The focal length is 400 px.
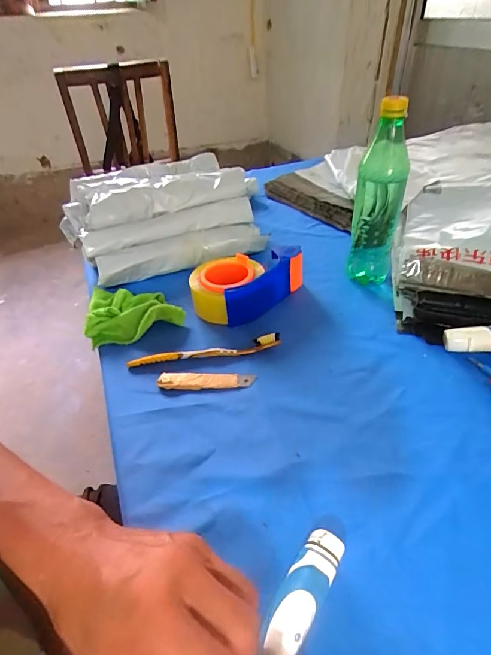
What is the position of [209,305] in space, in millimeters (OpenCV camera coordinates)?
(-49, -29, 532)

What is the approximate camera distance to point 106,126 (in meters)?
1.38

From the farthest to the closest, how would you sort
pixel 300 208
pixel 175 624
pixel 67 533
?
pixel 300 208 > pixel 67 533 > pixel 175 624

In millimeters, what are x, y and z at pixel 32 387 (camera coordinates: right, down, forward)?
(-730, 204, 1359)

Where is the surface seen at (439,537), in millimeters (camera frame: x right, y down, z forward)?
(155, 168, 317)

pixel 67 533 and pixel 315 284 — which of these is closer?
pixel 67 533

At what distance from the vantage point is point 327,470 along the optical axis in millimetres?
364

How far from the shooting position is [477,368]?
44.2cm

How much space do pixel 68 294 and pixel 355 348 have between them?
171.9 centimetres

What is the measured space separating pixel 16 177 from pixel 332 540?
2.61 m

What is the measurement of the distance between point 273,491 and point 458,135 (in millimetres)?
1112

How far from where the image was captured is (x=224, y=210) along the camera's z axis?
66.0 cm

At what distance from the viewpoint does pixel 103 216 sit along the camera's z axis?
0.62 m

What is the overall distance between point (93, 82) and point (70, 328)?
906mm

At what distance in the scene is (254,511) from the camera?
0.34 metres

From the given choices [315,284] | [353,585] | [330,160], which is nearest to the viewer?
[353,585]

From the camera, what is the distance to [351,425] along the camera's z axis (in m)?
0.40

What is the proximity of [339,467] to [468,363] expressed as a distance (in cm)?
20.8

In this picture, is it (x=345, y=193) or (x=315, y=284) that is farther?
(x=345, y=193)

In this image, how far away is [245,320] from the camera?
535 mm

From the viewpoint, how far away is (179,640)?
0.20 meters

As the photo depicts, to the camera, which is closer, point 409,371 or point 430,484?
point 430,484

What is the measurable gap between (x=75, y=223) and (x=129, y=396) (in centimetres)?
46.2
